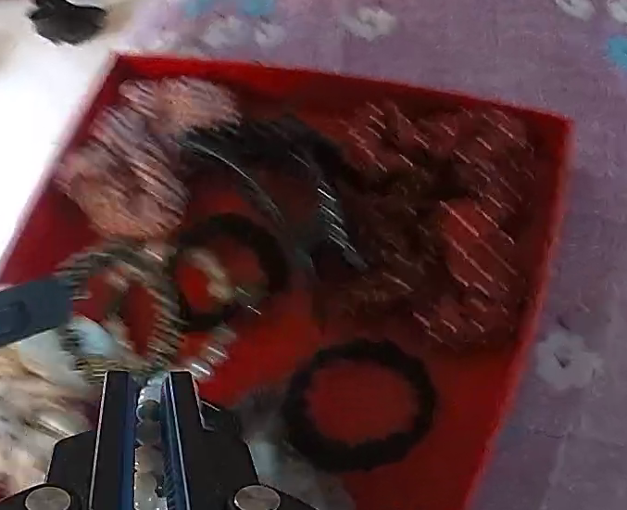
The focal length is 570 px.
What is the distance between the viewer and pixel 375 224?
8.65 inches

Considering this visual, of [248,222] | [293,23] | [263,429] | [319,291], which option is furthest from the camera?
[293,23]

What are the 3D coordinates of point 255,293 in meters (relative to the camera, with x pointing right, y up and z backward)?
(-0.024, -0.016, -0.234)

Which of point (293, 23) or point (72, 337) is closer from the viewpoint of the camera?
point (72, 337)

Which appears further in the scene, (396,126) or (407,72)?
(407,72)

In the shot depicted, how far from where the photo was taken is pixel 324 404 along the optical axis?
21.6 cm

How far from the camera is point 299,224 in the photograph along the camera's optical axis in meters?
0.214

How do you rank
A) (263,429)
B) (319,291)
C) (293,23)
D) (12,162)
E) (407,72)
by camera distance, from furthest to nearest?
(12,162)
(293,23)
(407,72)
(319,291)
(263,429)

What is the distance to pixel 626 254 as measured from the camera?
21.0cm

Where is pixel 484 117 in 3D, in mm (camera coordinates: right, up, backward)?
(69, 51, -211)

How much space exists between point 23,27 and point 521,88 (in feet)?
6.988

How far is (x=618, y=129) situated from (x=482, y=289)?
0.370 ft

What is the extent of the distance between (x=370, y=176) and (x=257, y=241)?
0.196ft

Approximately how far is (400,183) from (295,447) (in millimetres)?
103

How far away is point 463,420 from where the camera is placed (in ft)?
0.656

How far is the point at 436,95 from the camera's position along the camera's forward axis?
0.220 m

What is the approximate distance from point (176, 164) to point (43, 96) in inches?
64.19

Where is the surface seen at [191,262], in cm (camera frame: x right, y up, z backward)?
(-5.4, -0.4, -24.8)

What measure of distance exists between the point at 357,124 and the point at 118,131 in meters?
0.119

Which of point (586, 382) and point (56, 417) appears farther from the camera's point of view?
point (56, 417)

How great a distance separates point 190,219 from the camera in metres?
0.257

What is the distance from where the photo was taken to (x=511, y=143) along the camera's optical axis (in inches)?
8.14

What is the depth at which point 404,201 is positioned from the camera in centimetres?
21.6
